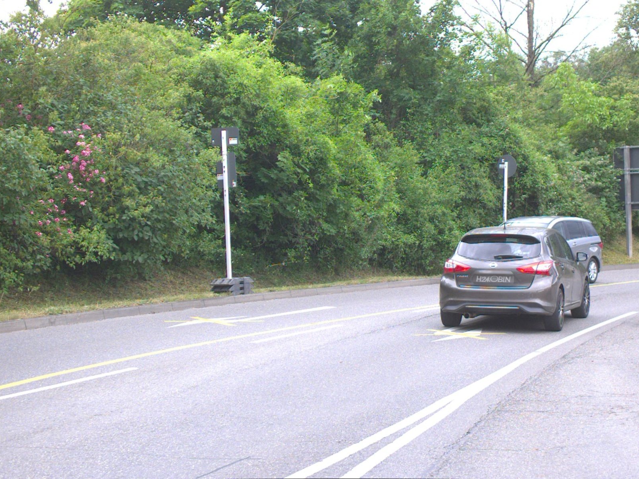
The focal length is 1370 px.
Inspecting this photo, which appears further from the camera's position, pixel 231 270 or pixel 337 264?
pixel 337 264

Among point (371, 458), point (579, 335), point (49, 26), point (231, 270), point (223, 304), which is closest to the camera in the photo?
point (371, 458)

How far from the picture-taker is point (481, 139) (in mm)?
38050

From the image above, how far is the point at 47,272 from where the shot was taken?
873 inches

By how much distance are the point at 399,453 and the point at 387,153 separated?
24995mm

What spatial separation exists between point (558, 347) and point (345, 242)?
41.7 feet

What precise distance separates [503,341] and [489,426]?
7623 mm

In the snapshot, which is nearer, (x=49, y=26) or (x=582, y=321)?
(x=582, y=321)

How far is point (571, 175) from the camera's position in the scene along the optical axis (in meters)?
40.8

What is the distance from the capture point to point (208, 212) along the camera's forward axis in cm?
2549

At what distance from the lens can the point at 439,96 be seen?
37.3 m

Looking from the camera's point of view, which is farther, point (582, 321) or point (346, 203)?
point (346, 203)

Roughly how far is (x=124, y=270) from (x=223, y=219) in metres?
1.96

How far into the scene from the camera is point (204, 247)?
27005 mm

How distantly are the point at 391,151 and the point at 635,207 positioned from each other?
42.6ft

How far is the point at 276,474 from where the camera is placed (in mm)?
8488

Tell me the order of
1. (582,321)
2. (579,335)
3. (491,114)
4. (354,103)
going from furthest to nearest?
(491,114)
(354,103)
(582,321)
(579,335)

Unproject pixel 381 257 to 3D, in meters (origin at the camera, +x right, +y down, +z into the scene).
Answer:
(1.35, 0.39, 30.08)

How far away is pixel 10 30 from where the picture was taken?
997 inches

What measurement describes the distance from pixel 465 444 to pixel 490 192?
2728 cm

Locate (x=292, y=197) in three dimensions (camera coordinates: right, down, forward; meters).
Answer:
(-0.56, -0.89, 29.07)

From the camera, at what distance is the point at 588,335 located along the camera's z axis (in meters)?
19.7

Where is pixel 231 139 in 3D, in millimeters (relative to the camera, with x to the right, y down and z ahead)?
(-1617, -1815, 25016)
